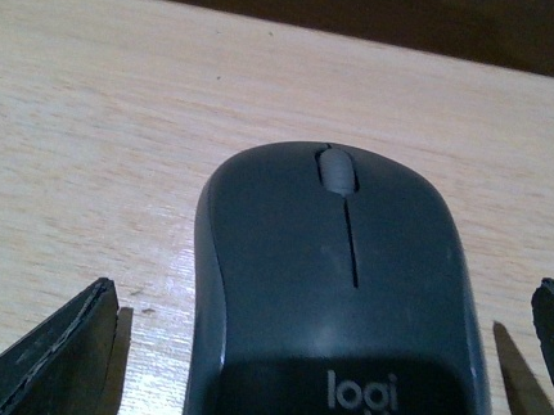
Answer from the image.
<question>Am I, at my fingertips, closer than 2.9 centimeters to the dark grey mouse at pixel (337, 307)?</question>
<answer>Yes</answer>
